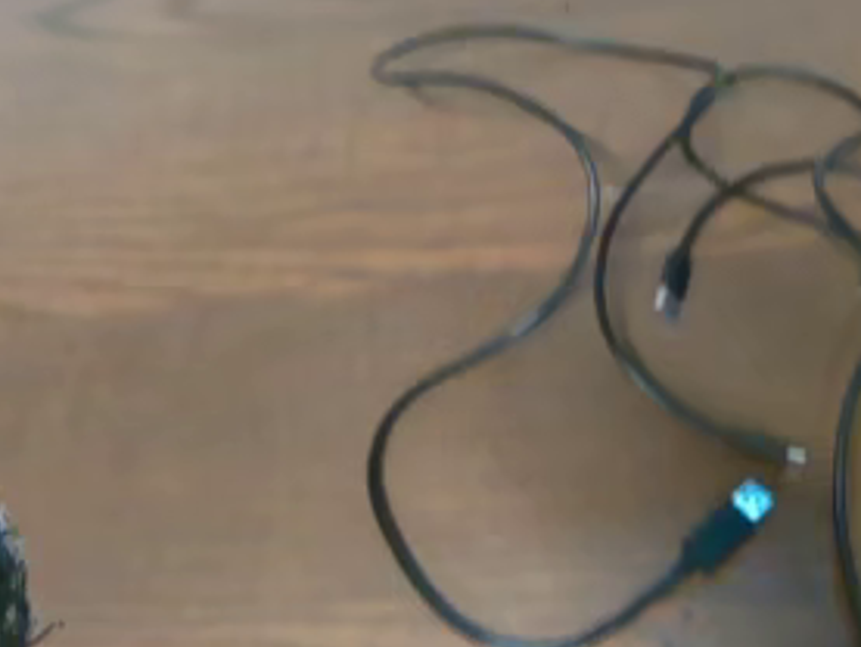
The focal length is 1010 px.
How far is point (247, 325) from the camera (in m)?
0.484
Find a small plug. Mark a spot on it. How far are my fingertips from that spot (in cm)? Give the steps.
Where the fingertips would meet: pixel (504, 615), depth ≈ 9.5 cm
Small plug: pixel (741, 514), depth ≈ 39.3 cm
Forward = object depth − fingertip depth = 39.3 − 9.5 = 29.8 cm
Right of the fingertips ≈ 9.2 cm
Down from the fingertips ≈ 7.0 cm
Straight-line distance = √(forward² + right² + down²) = √(29.8² + 9.2² + 7.0²) = 32.0 cm
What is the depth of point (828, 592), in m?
0.374
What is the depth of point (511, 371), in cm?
45.0
